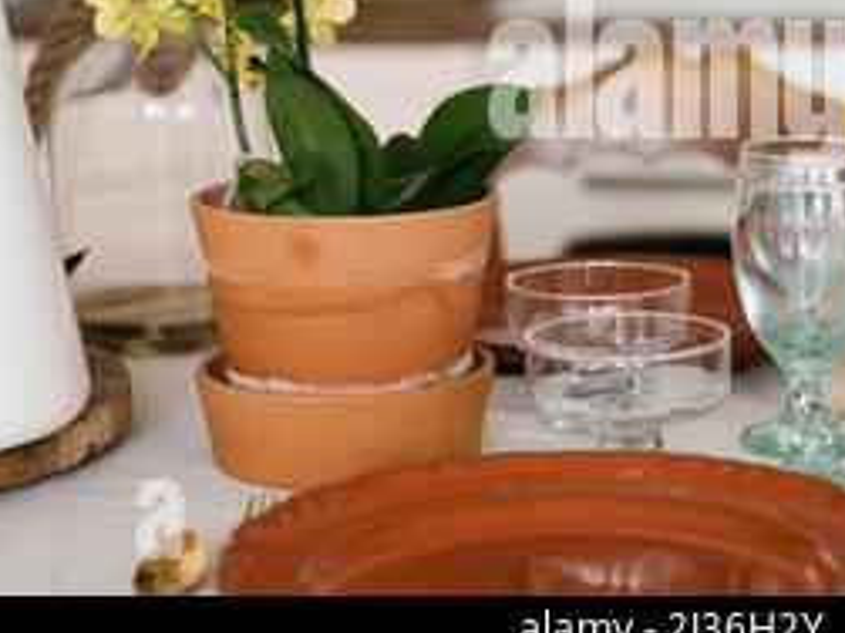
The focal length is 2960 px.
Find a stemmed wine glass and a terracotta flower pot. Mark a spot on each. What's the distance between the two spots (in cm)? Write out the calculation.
Stemmed wine glass: at (809, 284), depth: about 140.2 cm
Terracotta flower pot: at (345, 291), depth: about 134.8 cm
Offset across the image: about 21.4 cm
Depth offset = 140.2 - 134.8 = 5.4 cm
Distance = sqrt(offset across the image^2 + depth offset^2) = sqrt(21.4^2 + 5.4^2) = 22.1 cm
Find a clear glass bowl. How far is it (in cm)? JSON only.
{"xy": [627, 375], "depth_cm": 135.7}
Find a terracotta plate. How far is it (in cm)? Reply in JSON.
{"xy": [577, 533], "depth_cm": 126.4}
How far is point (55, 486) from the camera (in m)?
1.39
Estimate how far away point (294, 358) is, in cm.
136.6
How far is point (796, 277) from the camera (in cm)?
140.5
